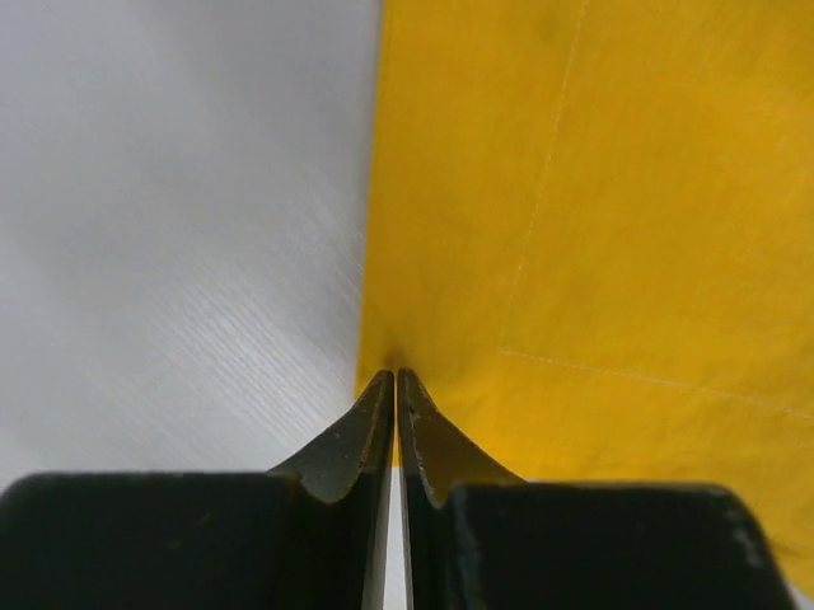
> find the forward offset of the yellow cloth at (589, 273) from the fingertips along the gripper's axis
No need to be exact.
Roughly 13 millimeters
> left/right distance from the fingertips to the yellow cloth
No need to be exact.
53 millimeters to the right
